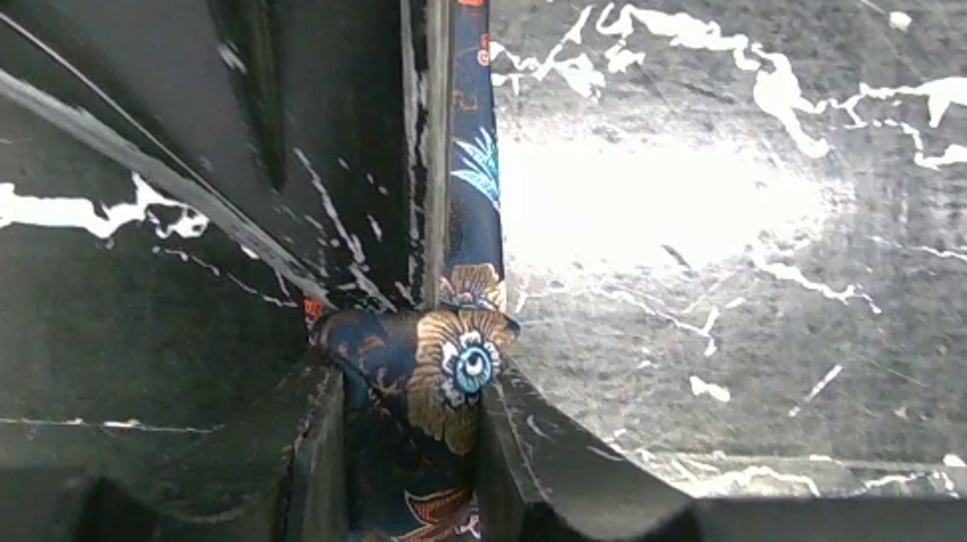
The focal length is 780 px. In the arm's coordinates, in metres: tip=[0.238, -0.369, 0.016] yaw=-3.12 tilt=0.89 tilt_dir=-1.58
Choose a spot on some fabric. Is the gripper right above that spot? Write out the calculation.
Fabric: pixel (419, 367)
Where the gripper would land: (419, 357)
Gap right in the picture ~ 0.000 m
Gap up in the picture ~ 0.001 m
Picture right, in the arm's axes = (cos(yaw), sin(yaw)) = (cos(-3.12), sin(-3.12)) = (-1.000, -0.022)
Picture up, in the arm's axes = (-sin(yaw), cos(yaw)) = (0.022, -1.000)
Move = gap right * picture right + gap up * picture up = 0.000 * (-1.000, -0.022) + 0.001 * (0.022, -1.000) = (0.000, -0.001) m
New position = tip + move = (0.238, -0.369) + (0.000, -0.001) = (0.238, -0.370) m
Length of the move = sqrt(0.000**2 + (-0.001)**2) = 0.001 m
Lined up (within 0.02 m)? 0.001 < 0.02, so yes
